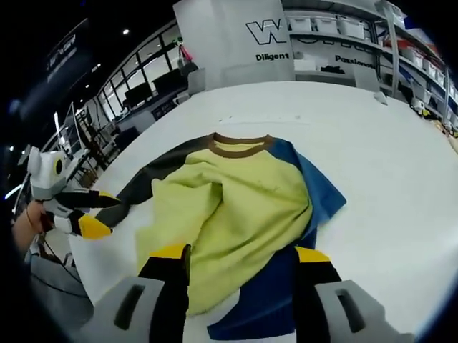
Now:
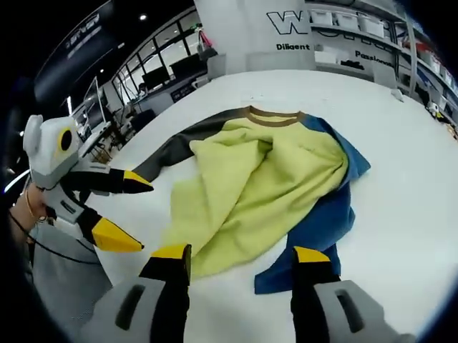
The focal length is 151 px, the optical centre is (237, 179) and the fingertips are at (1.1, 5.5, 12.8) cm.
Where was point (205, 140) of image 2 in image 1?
[164, 179]
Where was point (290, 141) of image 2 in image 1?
[249, 180]
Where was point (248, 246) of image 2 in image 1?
[202, 298]
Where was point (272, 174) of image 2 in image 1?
[227, 222]
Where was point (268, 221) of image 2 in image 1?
[219, 276]
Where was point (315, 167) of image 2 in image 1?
[275, 214]
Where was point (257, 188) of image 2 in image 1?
[211, 239]
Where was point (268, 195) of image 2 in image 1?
[220, 249]
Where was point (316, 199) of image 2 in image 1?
[272, 253]
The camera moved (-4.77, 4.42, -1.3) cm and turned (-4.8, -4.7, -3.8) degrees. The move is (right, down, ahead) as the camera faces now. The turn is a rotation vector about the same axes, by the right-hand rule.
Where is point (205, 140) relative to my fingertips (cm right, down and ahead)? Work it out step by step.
Match in image 1: (164, 179)
Lens distortion: too large to triangulate
Estimated depth ≈ 30.7 cm
Right of the camera ≈ -6.9 cm
Down from the camera ≈ -8.2 cm
From the fingertips = (right, down, depth) - fingertips = (-6.9, -8.2, 30.7) - (1.1, 5.5, 12.8) = (-8.0, -13.7, 17.9) cm
Would the fingertips close on that exact spot? no
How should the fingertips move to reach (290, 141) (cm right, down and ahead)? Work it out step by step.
Match in image 1: (249, 180)
Lens distortion: too large to triangulate
Estimated depth ≈ 18.7 cm
Right of the camera ≈ 6.9 cm
Down from the camera ≈ -5.0 cm
From the fingertips = (right, down, depth) - fingertips = (6.9, -5.0, 18.7) - (1.1, 5.5, 12.8) = (5.8, -10.5, 5.9) cm
Would the fingertips close on that exact spot? no
